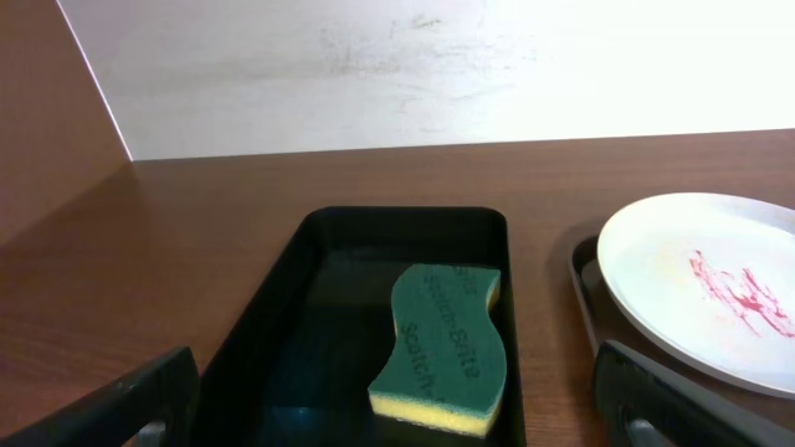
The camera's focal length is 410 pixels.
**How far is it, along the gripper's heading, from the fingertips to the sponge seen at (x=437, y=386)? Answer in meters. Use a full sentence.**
To be level with the sponge seen at (x=437, y=386), the gripper must still advance 0.089 meters.

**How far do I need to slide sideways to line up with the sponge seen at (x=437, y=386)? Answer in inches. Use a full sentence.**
I need to move sideways to line up with the sponge seen at (x=437, y=386), and the move is 0.9 inches right.

